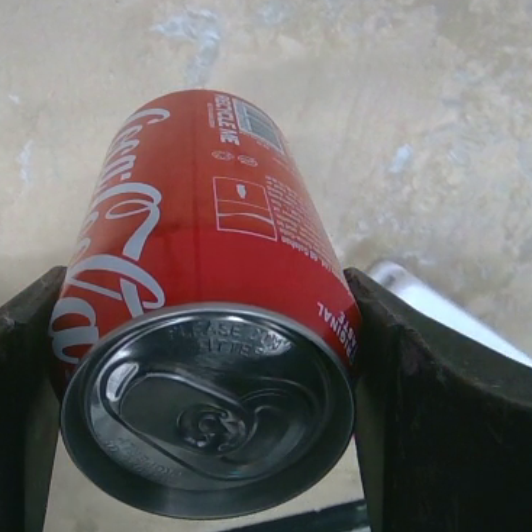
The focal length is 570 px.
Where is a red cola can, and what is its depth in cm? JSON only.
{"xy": [206, 321], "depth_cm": 9.8}
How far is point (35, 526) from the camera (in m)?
0.114
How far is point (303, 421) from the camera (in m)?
0.110
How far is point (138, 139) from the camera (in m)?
0.160
